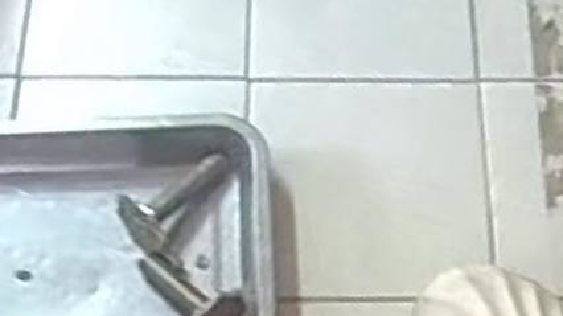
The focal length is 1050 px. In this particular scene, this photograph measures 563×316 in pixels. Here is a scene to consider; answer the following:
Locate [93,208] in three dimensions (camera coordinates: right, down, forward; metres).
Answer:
(-0.159, 0.043, 0.893)

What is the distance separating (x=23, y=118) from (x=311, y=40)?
28.9 centimetres

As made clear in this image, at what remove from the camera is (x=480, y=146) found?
35.77 inches

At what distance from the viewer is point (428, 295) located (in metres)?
0.786

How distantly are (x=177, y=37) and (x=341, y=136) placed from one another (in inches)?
7.95

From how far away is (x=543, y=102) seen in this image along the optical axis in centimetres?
93.1

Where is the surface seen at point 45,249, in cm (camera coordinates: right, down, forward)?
(-19.6, 7.6, 87.9)

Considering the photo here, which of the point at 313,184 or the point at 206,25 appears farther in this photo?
the point at 206,25

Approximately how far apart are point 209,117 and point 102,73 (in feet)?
0.491

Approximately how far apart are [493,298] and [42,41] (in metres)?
0.494

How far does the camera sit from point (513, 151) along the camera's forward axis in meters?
0.903

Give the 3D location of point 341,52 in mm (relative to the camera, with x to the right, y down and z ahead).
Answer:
(59, -104, 1030)

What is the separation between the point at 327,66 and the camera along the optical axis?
3.375 feet

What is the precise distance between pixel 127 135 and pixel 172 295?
146mm

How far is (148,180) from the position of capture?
0.925m

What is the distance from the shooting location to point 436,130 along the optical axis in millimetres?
919

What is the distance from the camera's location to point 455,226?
895mm

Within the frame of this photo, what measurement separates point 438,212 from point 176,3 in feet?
1.100

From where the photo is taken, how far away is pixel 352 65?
102.8 centimetres

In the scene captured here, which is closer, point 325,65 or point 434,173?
point 434,173

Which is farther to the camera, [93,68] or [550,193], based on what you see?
[93,68]
